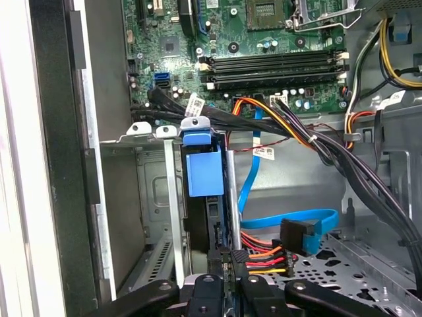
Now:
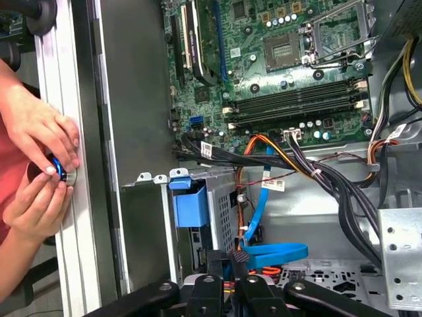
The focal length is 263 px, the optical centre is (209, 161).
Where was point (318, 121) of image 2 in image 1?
[301, 90]
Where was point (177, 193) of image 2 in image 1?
[188, 152]
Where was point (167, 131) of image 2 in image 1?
[123, 87]
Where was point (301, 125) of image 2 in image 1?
[284, 92]
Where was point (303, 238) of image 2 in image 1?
[274, 212]
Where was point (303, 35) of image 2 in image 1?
out of view
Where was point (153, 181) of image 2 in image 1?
[154, 135]
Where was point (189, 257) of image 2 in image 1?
[203, 236]
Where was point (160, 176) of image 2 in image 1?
[166, 127]
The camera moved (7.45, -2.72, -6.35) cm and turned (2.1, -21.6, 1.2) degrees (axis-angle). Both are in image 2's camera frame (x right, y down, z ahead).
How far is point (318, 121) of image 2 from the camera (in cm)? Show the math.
Same point in image 1: (301, 90)
Lens distortion: small
Corrected for the turn = (301, 90) rotated by (-2.1, 21.6, -1.2) degrees = (433, 81)
Shift in x = 433 − 318 = 115 px
Pixels from centre = 433 − 209 = 224 px
Depth = (focal length × move right − pixels from centre × move ahead) ÷ shift = (263 × 7.45 − 224 × (-6.35)) ÷ 115 = (1959.35 − (-1422.4)) ÷ 115 = 3381.75 ÷ 115 = 29.4 cm
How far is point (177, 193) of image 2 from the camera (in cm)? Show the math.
Same point in image 1: (188, 152)
Lens distortion: small
Corrected for the turn = (188, 152) rotated by (-2.1, 21.6, -1.2) degrees = (289, 161)
Shift in x = 289 − 177 = 112 px
Pixels from centre = 289 − 209 = 80 px
Depth = (focal length × move right − pixels from centre × move ahead) ÷ shift = (263 × 7.45 − 80 × (-6.35)) ÷ 112 = (1959.35 − (-508)) ÷ 112 = 2467.35 ÷ 112 = 22.0 cm
